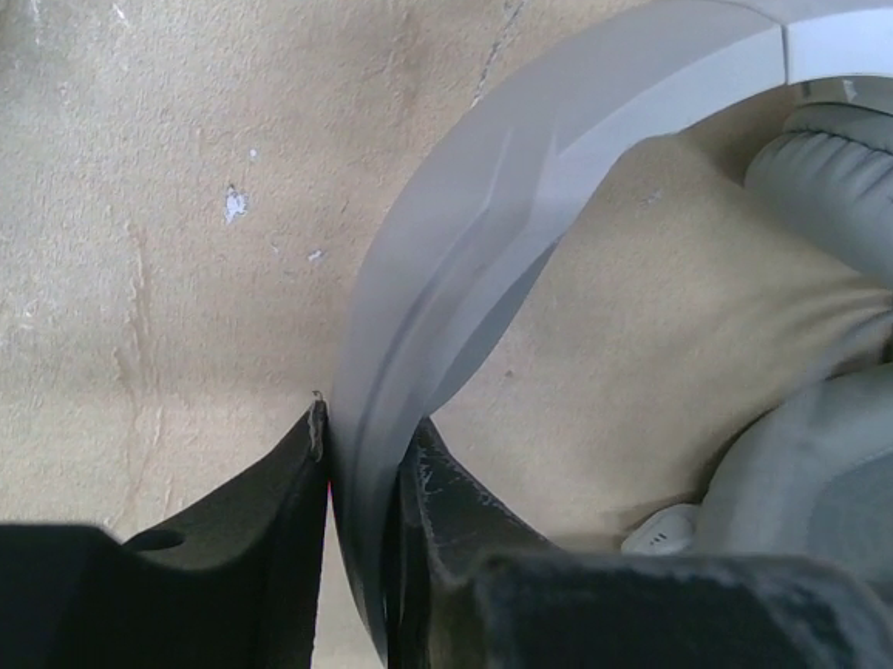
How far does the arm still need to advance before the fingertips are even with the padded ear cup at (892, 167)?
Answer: Approximately 22 mm
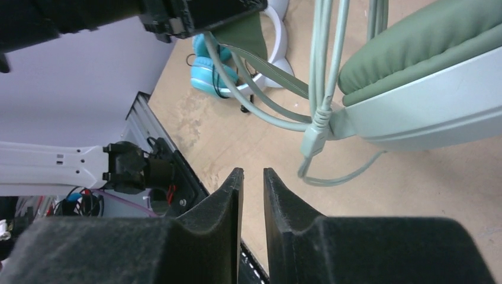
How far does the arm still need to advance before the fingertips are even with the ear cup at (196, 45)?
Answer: Approximately 338 mm
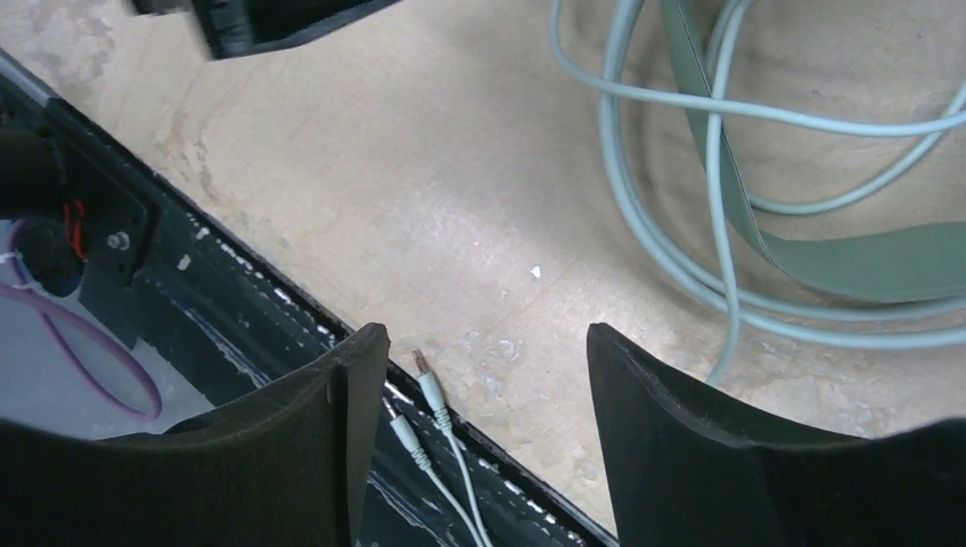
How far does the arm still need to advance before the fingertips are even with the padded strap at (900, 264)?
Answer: Approximately 33 mm
